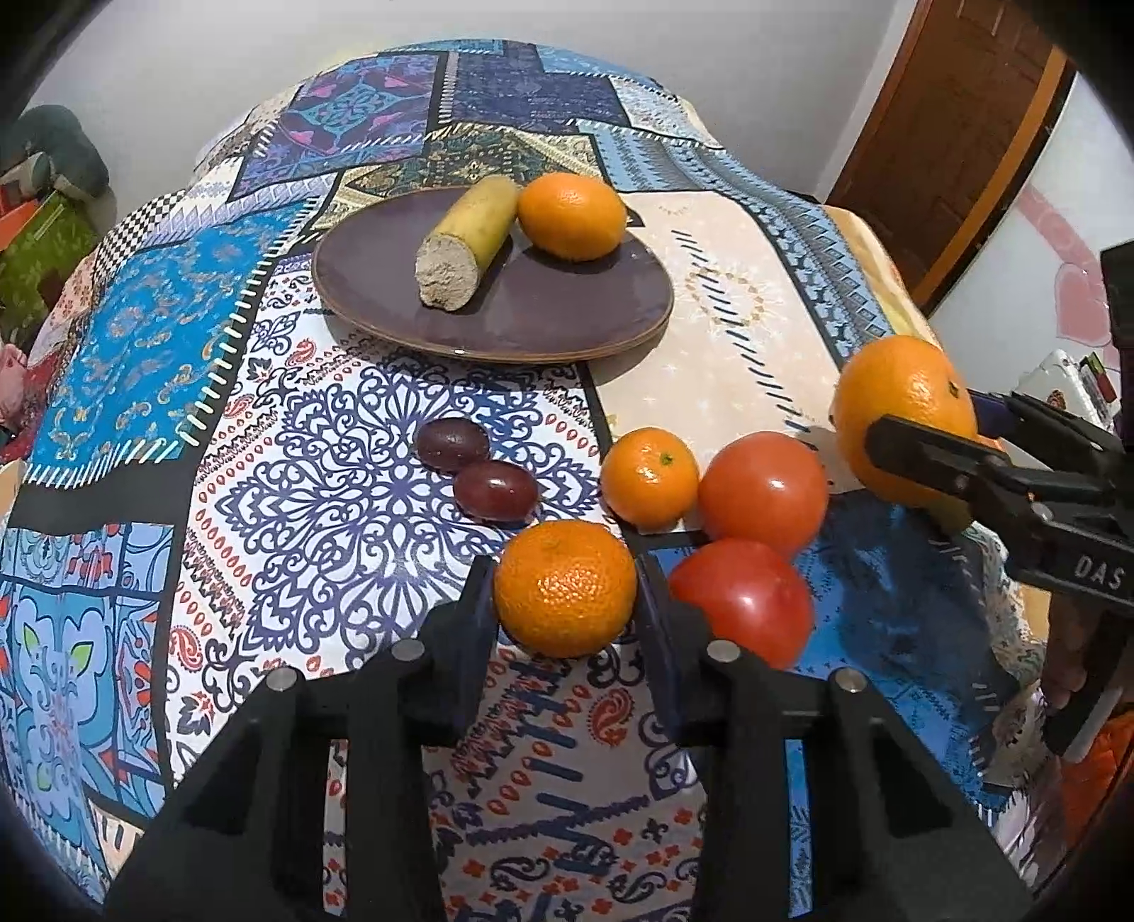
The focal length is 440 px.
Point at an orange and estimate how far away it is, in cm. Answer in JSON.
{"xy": [565, 587], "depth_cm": 9.7}
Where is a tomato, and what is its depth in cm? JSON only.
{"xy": [753, 600], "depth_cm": 10.1}
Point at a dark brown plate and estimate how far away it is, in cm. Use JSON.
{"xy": [537, 308], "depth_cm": 20.6}
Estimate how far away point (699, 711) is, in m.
0.066
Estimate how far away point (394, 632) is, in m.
0.109
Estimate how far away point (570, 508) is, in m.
0.151
